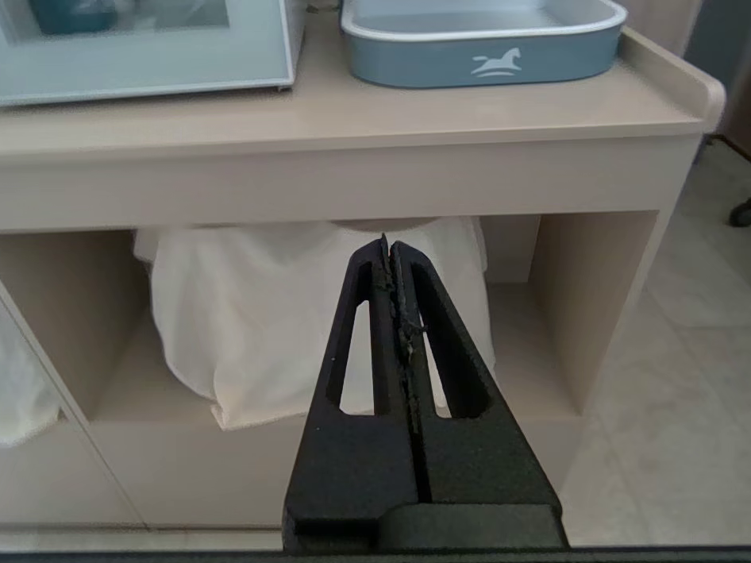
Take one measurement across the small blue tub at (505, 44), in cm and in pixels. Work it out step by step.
True size ≈ 31.3 cm
Endpoints: (348, 44), (618, 44)
Size in the image = 618 − 348 = 270 px
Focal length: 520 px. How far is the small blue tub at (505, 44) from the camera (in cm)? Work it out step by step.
Depth = focal length × true size ÷ size in the image = 520 × 31.3 ÷ 270 = 60.3 cm
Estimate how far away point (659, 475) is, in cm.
116.3
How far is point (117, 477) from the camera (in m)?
0.968
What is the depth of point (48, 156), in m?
0.537
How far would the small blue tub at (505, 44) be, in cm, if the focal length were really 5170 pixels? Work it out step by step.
Depth = focal length × true size ÷ size in the image = 5170 × 31.3 ÷ 270 = 599.3 cm
